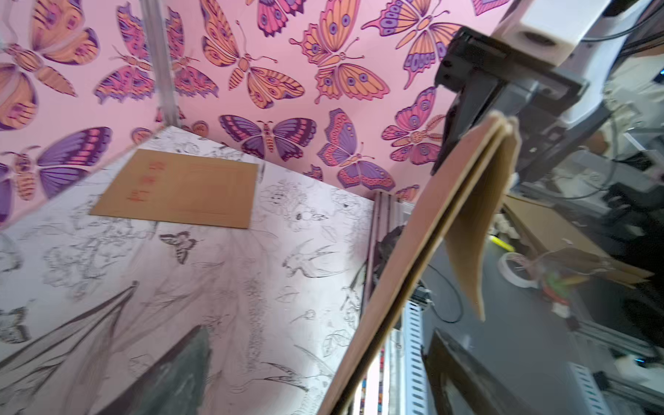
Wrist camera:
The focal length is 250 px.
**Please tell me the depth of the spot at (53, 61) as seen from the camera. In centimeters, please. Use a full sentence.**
Seen from the camera, the spot at (53, 61) lies at a depth of 46 centimeters.

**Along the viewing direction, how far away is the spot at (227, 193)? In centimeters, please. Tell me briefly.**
The camera depth at the spot at (227, 193) is 65 centimeters.

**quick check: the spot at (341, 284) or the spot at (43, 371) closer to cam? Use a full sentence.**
Comparing the spot at (341, 284) with the spot at (43, 371), the nearer to the camera is the spot at (43, 371).

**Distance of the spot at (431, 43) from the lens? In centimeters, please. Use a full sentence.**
From the lens, the spot at (431, 43) is about 54 centimeters away.

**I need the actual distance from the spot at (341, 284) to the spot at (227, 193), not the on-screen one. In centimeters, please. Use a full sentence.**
From the spot at (341, 284) to the spot at (227, 193) it is 37 centimeters.

